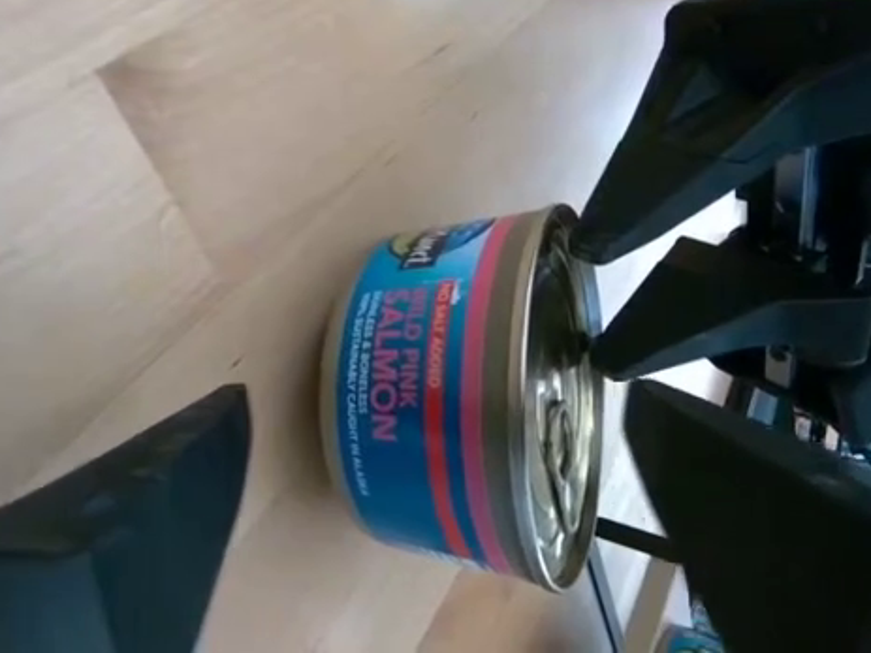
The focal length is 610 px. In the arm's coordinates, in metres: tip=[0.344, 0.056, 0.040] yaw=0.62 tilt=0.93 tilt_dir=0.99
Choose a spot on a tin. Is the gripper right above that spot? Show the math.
Tin: pixel (459, 394)
Going straight down, the gripper lands at: (264, 389)
Gap right in the image ≈ 0.009 m
Gap up in the image ≈ 0.004 m
Image right, in the arm's axes = (cos(yaw), sin(yaw)) = (cos(0.62), sin(0.62)) = (0.814, 0.581)
Image up, in the arm's axes = (-sin(yaw), cos(yaw)) = (-0.581, 0.814)
Move = gap right × image right + gap up × image up = 0.009 × (0.814, 0.581) + 0.004 × (-0.581, 0.814) = (0.005, 0.008) m
Target = tip + move = (0.344, 0.056) + (0.005, 0.008) = (0.349, 0.064) m
Distance to move = √(0.005² + 0.008²) = 0.009 m
Lined up (within 0.02 m)? 0.009 < 0.02, so yes
